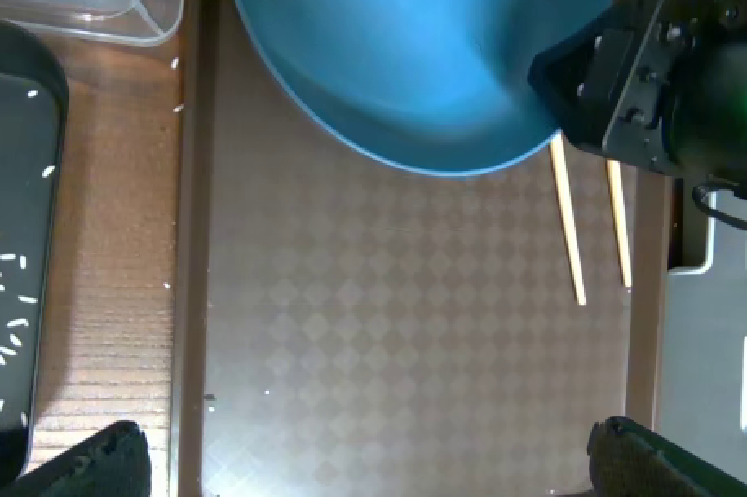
fingertip-to-brown serving tray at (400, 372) lateral offset ... 1.9 cm right.
